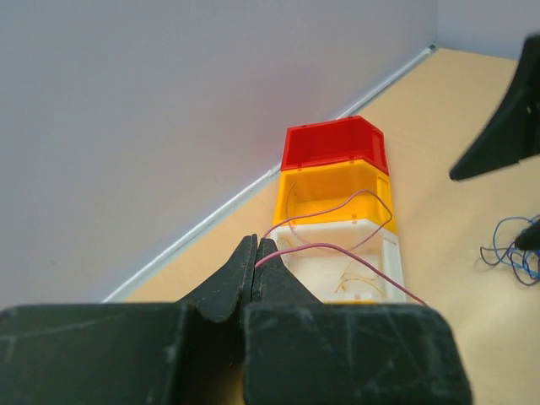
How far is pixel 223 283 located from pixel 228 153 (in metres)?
0.560

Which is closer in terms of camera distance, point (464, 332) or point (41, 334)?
point (41, 334)

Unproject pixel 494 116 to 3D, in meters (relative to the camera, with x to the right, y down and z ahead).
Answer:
(0.184, -0.076, 0.271)

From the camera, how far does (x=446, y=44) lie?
817 millimetres

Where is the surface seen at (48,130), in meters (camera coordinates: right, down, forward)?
(-0.301, -0.103, 0.439)

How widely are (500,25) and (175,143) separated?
723 mm

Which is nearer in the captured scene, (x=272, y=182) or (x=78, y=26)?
(x=78, y=26)

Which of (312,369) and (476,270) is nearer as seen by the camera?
(312,369)

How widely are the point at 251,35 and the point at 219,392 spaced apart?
1.901 ft

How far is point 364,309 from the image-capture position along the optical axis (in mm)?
34

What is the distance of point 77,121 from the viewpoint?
1.492 ft

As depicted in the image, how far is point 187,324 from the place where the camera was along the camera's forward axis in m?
0.040

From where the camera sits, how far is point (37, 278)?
0.530 meters

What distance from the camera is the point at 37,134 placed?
434 millimetres

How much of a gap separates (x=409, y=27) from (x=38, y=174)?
80.5 cm

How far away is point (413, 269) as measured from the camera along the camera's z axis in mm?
473

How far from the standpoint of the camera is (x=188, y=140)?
1.868ft

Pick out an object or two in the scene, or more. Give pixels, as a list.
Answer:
- thin reddish-pink cable [329,245]
